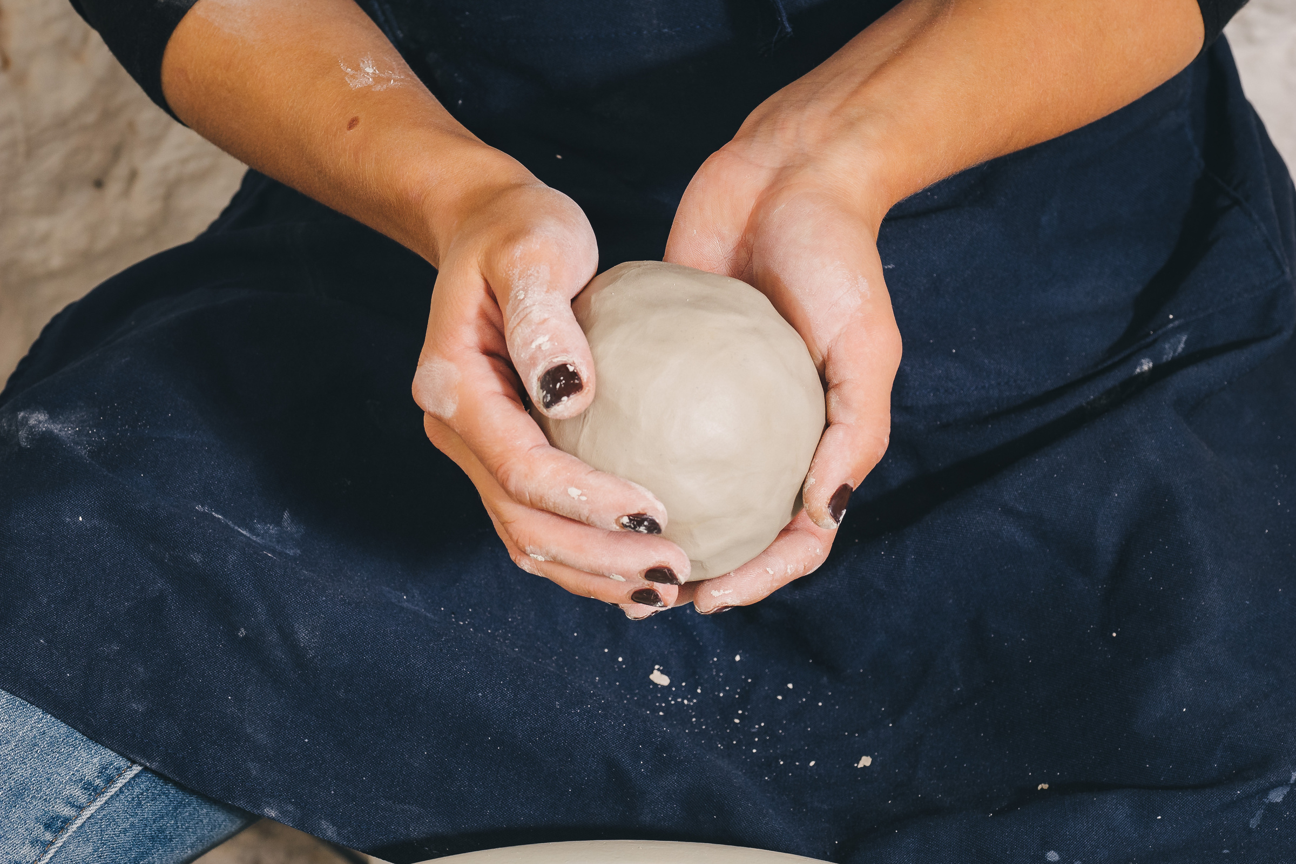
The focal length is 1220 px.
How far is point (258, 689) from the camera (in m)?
0.454
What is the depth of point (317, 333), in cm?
52.4
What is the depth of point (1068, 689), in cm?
46.2
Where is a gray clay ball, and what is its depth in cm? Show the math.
Pixel: (697, 404)
Opposite edges: (630, 262), (762, 549)
Apparent size = sqrt((762 - 630)**2 + (549 - 262)**2) = 316 px
True size ~ 10.8 cm
Distance = focal length * true size / apparent size = 1220 * 10.8 / 316 = 41.7 cm
